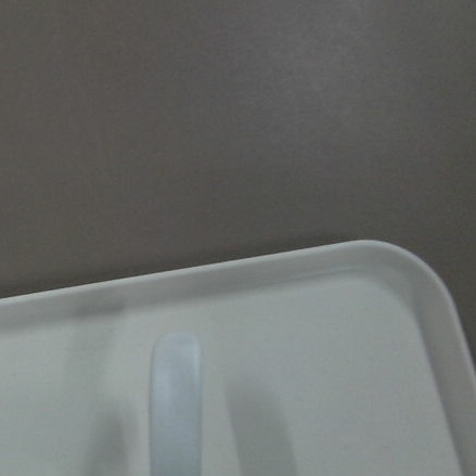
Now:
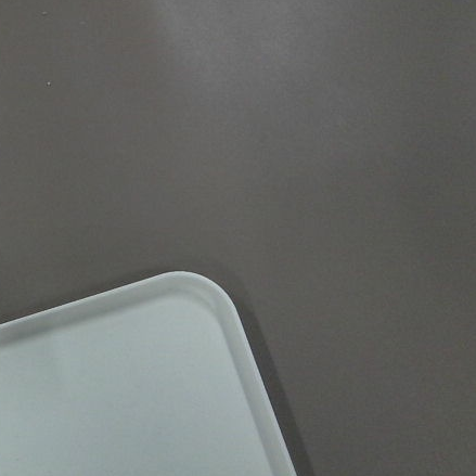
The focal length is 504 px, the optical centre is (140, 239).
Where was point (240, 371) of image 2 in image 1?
[444, 394]
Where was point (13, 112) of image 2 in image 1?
[143, 6]
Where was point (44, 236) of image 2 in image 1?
[175, 172]
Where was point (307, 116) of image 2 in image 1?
out of view
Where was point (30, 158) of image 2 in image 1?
[163, 68]
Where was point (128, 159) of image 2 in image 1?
[294, 89]
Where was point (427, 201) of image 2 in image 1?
out of view
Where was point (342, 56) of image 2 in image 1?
out of view
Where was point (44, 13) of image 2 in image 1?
out of view
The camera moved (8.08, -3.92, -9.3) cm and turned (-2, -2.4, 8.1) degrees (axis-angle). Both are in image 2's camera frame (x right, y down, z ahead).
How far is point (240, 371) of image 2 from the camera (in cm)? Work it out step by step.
Match in image 1: (444, 394)
Lens distortion: small
Corrected for the turn = (444, 394) rotated by (2, 2.4, -8.1) degrees = (489, 332)
Parallax in x = 489 - 240 = 249 px
Pixels from centre = 489 - 140 = 349 px
Depth = (focal length * move right - pixels from centre * move ahead) / parallax = (504 * 8.08 - 349 * (-9.3)) / 249 = (4072.32 - (-3245.7)) / 249 = 7318.02 / 249 = 29.4 cm
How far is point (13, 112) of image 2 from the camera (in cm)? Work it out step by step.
Match in image 1: (143, 6)
Lens distortion: small
Corrected for the turn = (143, 6) rotated by (2, 2.4, -8.1) degrees = (130, -15)
Parallax in y = -15 - 112 = -127 px
Pixels from centre = -15 - 239 = -254 px
Depth = (focal length * move down - pixels from centre * move ahead) / parallax = (504 * (-3.92) - (-254) * (-9.3)) / (-127) = (-1975.68 - 2362.2) / (-127) = -4337.88 / (-127) = 34.2 cm
